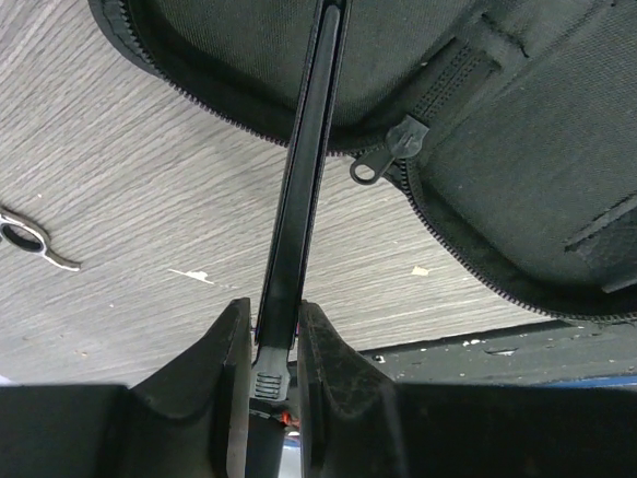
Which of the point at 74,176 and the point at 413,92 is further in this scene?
the point at 74,176

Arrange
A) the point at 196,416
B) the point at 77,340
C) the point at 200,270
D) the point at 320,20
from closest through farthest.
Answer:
1. the point at 196,416
2. the point at 320,20
3. the point at 200,270
4. the point at 77,340

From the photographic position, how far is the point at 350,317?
0.832ft

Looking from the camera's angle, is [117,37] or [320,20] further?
[117,37]

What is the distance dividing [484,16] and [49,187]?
18.1cm

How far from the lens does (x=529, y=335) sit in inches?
9.60

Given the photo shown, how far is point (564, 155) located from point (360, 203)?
0.072 metres

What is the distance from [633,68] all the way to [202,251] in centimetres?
17.3

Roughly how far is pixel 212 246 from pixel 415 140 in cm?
11.5

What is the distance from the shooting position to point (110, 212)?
208mm

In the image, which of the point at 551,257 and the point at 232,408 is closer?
the point at 232,408

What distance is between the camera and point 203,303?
10.30 inches

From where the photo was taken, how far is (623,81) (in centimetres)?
12.1

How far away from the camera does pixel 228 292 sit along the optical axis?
25.0 cm

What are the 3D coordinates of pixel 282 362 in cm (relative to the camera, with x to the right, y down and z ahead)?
(-1.1, 3.7, 13.9)

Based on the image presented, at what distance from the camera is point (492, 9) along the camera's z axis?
0.118 metres

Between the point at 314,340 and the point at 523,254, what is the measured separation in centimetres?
8.8

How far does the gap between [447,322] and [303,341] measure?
156 millimetres

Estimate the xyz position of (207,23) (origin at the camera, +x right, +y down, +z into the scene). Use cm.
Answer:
(-3.1, -6.0, 13.1)

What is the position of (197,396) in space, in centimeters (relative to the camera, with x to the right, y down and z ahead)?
(-1.8, 2.4, 7.0)

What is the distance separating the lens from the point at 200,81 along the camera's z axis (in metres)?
0.131

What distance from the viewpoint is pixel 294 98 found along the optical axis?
14.2cm

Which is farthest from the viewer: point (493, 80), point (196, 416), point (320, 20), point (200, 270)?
point (200, 270)
